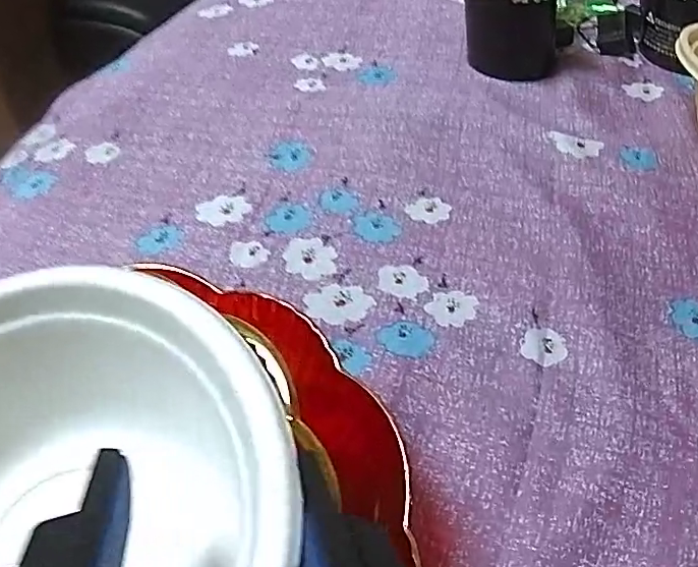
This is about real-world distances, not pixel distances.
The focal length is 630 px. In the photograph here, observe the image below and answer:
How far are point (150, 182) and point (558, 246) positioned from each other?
20.6cm

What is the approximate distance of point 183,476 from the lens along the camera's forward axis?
139 millimetres

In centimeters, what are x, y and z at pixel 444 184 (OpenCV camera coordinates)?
(4.6, -4.6, 29.4)

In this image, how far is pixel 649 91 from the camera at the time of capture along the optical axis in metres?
0.337

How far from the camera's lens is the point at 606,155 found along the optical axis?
295mm

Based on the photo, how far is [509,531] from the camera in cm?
18.3

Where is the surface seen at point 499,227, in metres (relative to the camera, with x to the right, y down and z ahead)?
(0.068, -0.025, 0.274)

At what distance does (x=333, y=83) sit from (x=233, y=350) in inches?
10.98

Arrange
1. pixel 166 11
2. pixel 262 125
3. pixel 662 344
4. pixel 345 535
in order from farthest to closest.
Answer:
1. pixel 166 11
2. pixel 262 125
3. pixel 662 344
4. pixel 345 535

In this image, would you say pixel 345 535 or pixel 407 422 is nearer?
pixel 345 535

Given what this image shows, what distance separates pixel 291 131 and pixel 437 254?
0.116 metres

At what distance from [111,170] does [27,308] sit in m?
0.199

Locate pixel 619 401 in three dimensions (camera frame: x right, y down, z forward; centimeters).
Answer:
(9.9, 4.0, 20.8)

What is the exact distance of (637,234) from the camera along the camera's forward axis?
0.858 feet

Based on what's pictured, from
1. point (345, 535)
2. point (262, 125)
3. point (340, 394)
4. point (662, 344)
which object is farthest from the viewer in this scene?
point (262, 125)

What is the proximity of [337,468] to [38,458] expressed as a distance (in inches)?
3.17

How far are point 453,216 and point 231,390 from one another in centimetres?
18.5

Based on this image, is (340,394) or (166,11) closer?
(340,394)

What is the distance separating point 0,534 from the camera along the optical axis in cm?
13.7

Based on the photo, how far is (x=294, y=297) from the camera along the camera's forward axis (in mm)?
254

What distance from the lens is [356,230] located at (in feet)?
0.912

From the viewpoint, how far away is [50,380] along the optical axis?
147 mm

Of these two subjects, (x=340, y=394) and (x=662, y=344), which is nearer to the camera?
(x=340, y=394)
